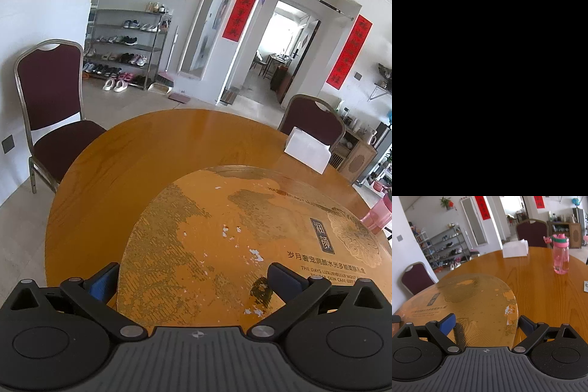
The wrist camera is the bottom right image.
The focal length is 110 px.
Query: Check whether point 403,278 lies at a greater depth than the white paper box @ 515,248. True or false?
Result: True
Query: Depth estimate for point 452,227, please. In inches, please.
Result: 101.9 in
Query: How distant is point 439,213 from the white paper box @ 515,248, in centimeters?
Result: 307.9 cm
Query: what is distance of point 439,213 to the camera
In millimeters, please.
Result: 2360 mm
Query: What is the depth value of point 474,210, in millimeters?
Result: 2261 mm
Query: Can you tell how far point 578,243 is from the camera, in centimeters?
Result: 182.7 cm
